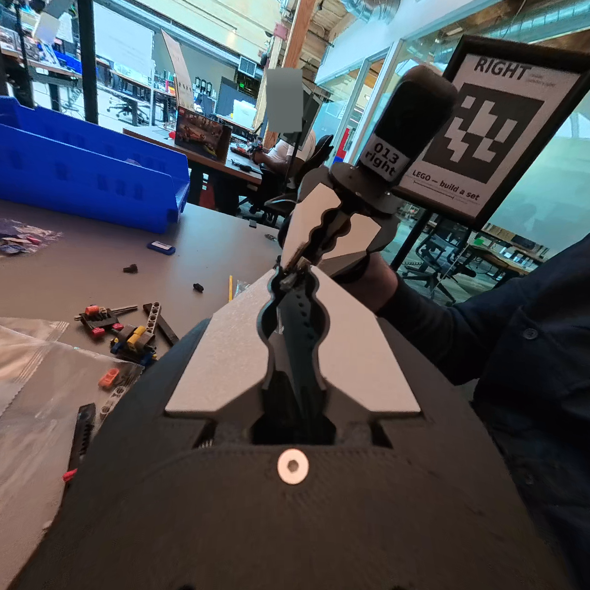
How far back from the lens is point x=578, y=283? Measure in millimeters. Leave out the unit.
271
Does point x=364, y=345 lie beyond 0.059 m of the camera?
yes
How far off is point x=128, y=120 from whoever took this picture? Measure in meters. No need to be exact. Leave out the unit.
4.68
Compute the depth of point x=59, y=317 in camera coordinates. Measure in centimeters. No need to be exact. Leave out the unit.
23
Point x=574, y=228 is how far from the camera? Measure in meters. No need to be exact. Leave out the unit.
2.02
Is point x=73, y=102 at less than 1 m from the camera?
no
